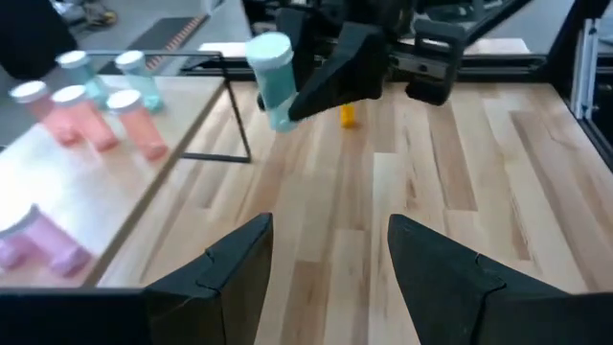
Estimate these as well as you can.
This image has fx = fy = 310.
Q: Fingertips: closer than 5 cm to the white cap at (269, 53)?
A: nope
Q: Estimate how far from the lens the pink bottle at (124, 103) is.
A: Somewhere near 25.3 cm.
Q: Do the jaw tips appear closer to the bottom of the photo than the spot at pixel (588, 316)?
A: Nope.
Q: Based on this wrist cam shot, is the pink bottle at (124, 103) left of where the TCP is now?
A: yep
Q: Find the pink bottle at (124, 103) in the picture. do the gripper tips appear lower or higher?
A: In the picture, the gripper tips appear lower than the pink bottle at (124, 103).
